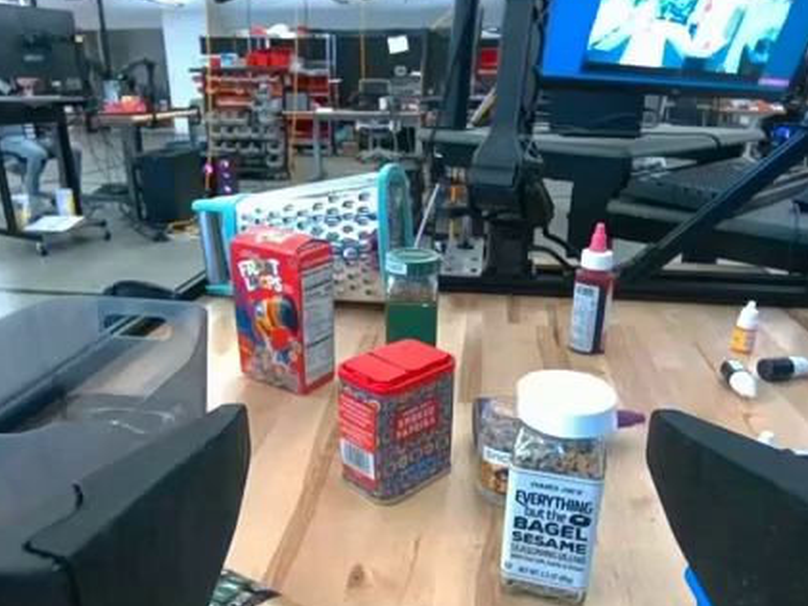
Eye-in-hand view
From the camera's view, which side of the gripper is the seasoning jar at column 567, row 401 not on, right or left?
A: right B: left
B
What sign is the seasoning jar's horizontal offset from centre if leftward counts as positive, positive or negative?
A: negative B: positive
A
